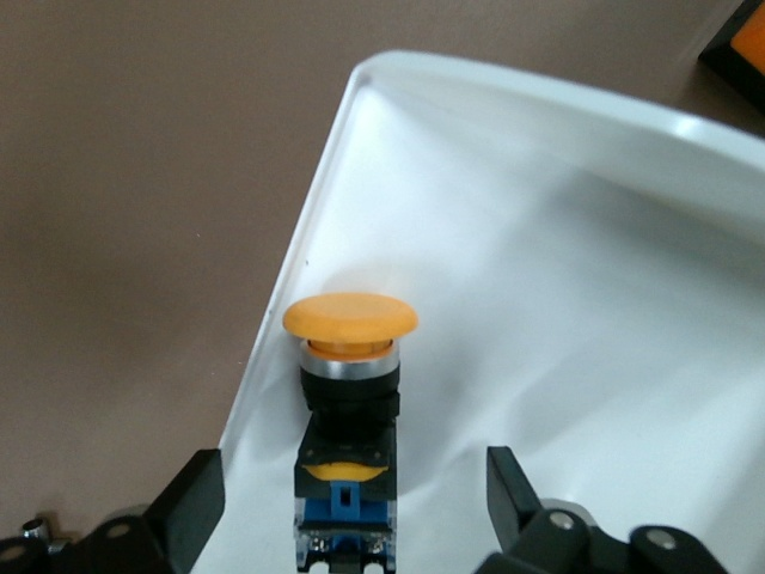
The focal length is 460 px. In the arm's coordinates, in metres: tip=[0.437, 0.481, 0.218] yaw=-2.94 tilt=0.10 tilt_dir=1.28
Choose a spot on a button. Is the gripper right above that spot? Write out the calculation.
Button: pixel (347, 396)
Going straight down, the gripper lands at: (354, 457)
Error right in the image ≈ 0.001 m
Error up in the image ≈ 0.034 m
Image right, in the arm's axes = (cos(yaw), sin(yaw)) = (cos(-2.94), sin(-2.94)) = (-0.980, -0.200)
Image up, in the arm's axes = (-sin(yaw), cos(yaw)) = (0.200, -0.980)
Move = error right × image right + error up × image up = 0.001 × (-0.980, -0.200) + 0.034 × (0.200, -0.980) = (0.006, -0.034) m
New position = tip + move = (0.437, 0.481) + (0.006, -0.034) = (0.443, 0.447) m
Distance to move = √(0.006² + (-0.034)²) = 0.035 m
Lined up (within 0.02 m)? 0.035 ≥ 0.02, so no
